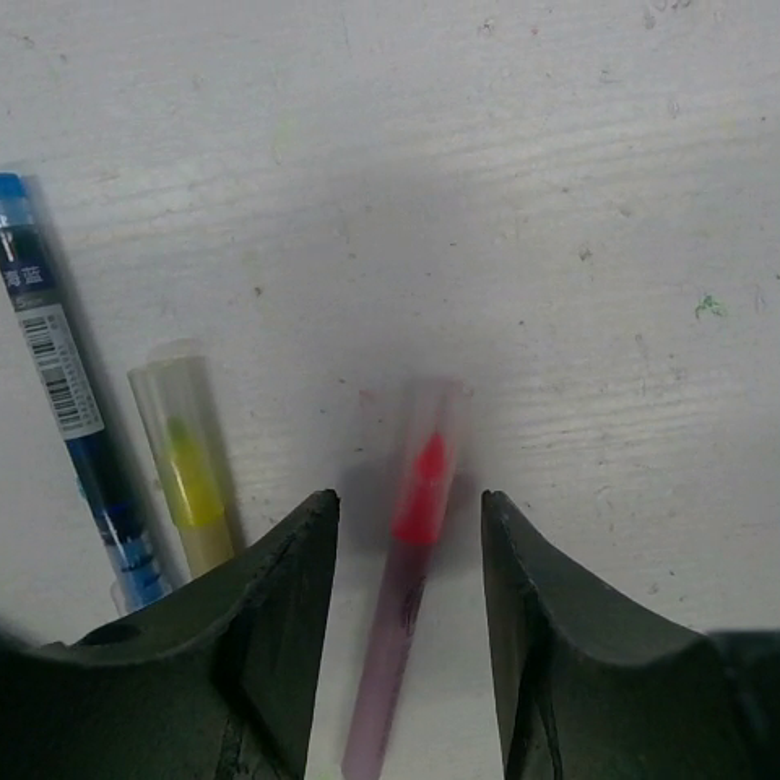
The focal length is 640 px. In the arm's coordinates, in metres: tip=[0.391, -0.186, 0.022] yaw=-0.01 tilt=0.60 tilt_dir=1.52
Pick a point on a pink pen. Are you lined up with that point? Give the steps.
Pink pen: at (434, 421)
Going straight down, the gripper lands at: (412, 488)
Error right in the picture: about 0.006 m
Error up in the picture: about 0.016 m
Picture right, in the arm's axes = (cos(yaw), sin(yaw)) = (cos(-0.01), sin(-0.01)) = (1.000, -0.010)
Picture up, in the arm's axes = (-sin(yaw), cos(yaw)) = (0.010, 1.000)
Move = error right * picture right + error up * picture up = 0.006 * (1.000, -0.010) + 0.016 * (0.010, 1.000) = (0.006, 0.016) m
Goal = tip + move = (0.391, -0.186) + (0.006, 0.016) = (0.397, -0.170) m
Length of the move = sqrt(0.006^2 + 0.016^2) = 0.017 m
Lined up (within 0.02 m)? 0.017 < 0.02, so yes
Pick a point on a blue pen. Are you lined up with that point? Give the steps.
Blue pen: at (2, 199)
Going straight down, the gripper lands at: (412, 488)
Error right in the picture: about -0.085 m
Error up in the picture: about 0.066 m
Picture right, in the arm's axes = (cos(yaw), sin(yaw)) = (cos(-0.01), sin(-0.01)) = (1.000, -0.010)
Picture up, in the arm's axes = (-sin(yaw), cos(yaw)) = (0.010, 1.000)
Move = error right * picture right + error up * picture up = -0.085 * (1.000, -0.010) + 0.066 * (0.010, 1.000) = (-0.084, 0.067) m
Goal = tip + move = (0.391, -0.186) + (-0.084, 0.067) = (0.307, -0.119) m
Length of the move = sqrt((-0.084)^2 + 0.067^2) = 0.107 m
Lined up (within 0.02 m)? 0.107 >= 0.02, so no
